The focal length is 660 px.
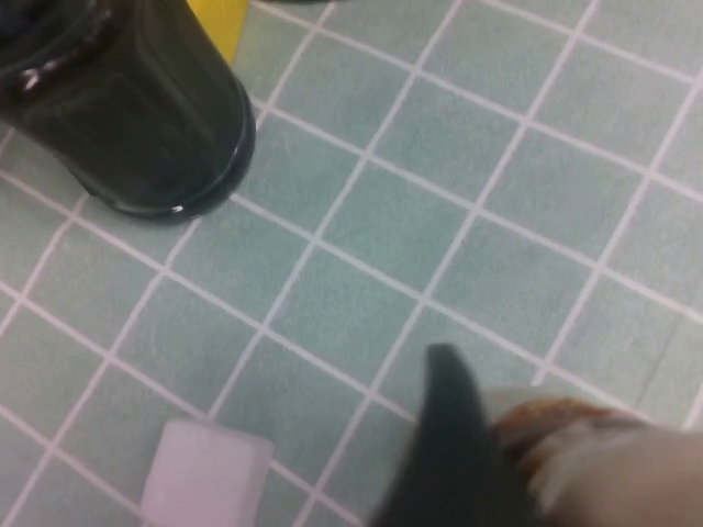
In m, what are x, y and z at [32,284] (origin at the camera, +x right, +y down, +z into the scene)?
(-0.129, 0.003, 0.274)

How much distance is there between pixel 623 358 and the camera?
0.767 feet

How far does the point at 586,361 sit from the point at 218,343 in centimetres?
13.5

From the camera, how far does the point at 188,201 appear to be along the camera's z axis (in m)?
0.251

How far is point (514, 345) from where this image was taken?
0.240m

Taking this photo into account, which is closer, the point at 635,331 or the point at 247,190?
the point at 635,331

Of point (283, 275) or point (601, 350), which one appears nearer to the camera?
point (601, 350)

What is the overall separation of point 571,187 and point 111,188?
0.166m

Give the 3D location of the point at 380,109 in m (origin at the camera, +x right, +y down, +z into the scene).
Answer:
(0.013, -0.068, 0.270)

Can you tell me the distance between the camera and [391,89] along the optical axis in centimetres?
27.1

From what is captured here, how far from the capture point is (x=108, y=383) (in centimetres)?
26.0

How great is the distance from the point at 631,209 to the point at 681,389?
0.217ft

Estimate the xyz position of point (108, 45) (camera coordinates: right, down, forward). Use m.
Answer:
(-0.061, -0.059, 0.171)

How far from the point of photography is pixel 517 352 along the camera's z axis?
0.239 meters

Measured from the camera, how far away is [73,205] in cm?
28.0

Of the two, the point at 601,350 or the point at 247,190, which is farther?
the point at 247,190

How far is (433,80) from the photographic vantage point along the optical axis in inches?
10.61

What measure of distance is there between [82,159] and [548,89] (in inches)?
6.81

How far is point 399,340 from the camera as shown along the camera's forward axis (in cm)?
24.7

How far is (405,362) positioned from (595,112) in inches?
4.73

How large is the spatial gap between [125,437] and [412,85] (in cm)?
17.8
